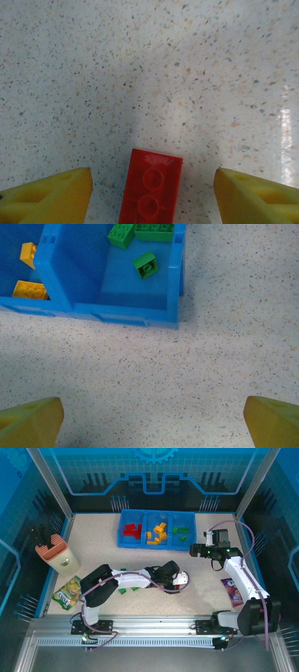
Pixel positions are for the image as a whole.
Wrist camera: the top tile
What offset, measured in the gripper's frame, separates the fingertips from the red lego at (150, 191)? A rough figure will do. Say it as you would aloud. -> left: zero centimetres, then down: two centimetres, then forward: one centimetre
